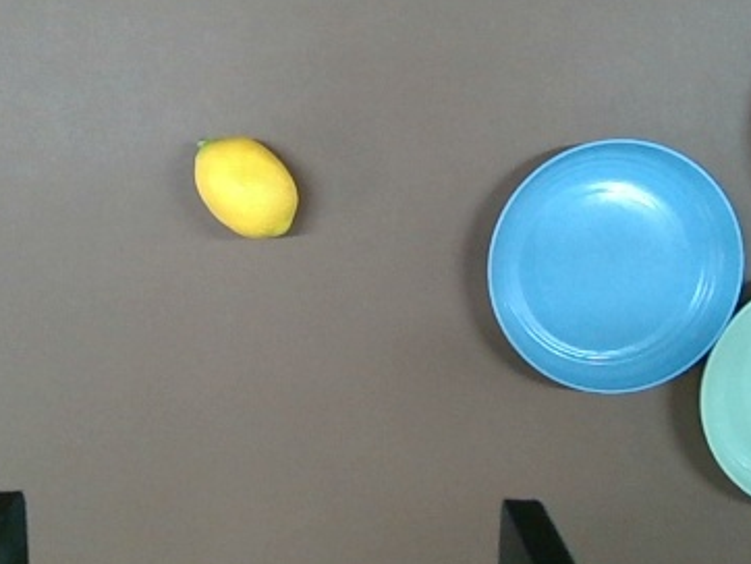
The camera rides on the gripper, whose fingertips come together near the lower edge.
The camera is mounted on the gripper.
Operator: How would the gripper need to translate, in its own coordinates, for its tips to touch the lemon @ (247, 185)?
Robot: I'd say 3.9 cm left, 6.1 cm up and 42.2 cm forward.
